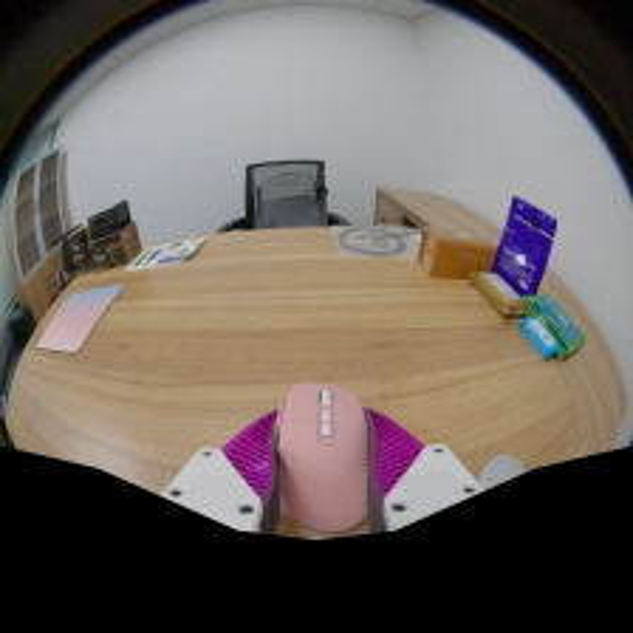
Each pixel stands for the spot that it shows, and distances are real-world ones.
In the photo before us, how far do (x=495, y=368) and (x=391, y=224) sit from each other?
96.7cm

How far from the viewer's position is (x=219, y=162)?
1.349 metres

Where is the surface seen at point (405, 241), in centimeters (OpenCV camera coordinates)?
(21.2, -17.8, 54.9)

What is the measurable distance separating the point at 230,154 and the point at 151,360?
160.6 centimetres

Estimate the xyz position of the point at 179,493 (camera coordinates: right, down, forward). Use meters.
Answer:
(-0.050, 0.065, 0.060)

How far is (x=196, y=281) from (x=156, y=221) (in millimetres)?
1686

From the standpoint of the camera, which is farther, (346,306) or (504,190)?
(504,190)

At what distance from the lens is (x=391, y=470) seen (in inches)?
3.27

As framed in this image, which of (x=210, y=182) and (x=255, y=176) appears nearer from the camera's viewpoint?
(x=255, y=176)

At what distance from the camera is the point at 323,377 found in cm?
25.0

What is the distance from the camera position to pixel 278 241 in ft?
1.769

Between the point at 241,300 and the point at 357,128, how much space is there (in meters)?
1.552

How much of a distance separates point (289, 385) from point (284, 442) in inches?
5.21

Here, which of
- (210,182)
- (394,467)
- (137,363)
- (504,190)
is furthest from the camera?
(210,182)

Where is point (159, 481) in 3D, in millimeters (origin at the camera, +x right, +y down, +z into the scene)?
(-140, 148, 144)

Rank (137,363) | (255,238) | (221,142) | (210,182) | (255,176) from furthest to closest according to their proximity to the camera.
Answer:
1. (210,182)
2. (221,142)
3. (255,176)
4. (255,238)
5. (137,363)

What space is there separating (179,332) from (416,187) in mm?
1779

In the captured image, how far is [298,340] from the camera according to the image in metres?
0.293

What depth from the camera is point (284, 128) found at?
124.7 centimetres

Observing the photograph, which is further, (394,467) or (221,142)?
(221,142)

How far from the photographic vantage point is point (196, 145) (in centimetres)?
124.0

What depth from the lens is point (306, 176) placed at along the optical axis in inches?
41.93

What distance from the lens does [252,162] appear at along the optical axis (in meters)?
1.379
